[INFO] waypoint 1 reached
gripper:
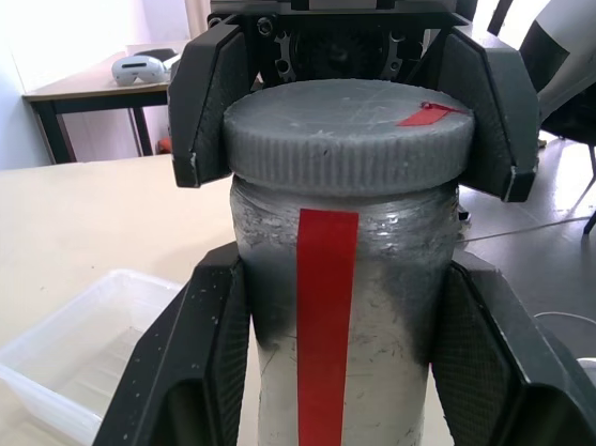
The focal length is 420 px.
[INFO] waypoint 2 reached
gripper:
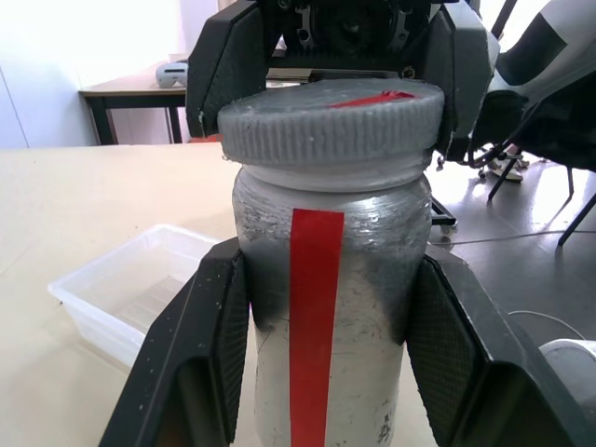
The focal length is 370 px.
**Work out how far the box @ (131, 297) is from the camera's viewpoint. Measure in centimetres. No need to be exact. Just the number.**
29

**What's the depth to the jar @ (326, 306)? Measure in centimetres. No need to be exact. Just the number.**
8

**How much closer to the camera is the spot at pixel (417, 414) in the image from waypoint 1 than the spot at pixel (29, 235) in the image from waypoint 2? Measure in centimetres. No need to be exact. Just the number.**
32

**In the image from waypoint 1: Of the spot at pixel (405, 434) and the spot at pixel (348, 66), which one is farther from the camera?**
spot at pixel (348, 66)

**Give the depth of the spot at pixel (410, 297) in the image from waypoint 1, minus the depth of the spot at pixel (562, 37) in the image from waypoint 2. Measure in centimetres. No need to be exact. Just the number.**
-21

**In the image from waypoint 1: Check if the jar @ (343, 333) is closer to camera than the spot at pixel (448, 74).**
Yes.

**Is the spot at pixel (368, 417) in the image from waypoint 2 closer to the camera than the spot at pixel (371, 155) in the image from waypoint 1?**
No.

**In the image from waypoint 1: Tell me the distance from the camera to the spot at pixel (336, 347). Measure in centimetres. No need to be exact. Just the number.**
8

